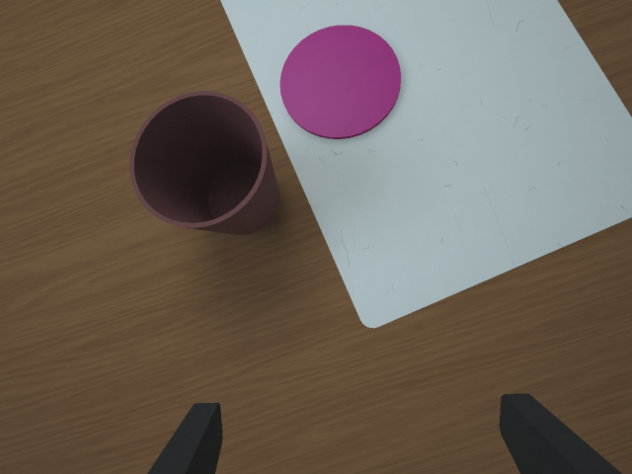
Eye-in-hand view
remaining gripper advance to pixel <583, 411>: 18.2 centimetres.
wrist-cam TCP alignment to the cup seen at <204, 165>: 9.9 centimetres left, 4.4 centimetres up.
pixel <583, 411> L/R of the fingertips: Right.
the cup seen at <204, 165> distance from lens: 37.1 centimetres.
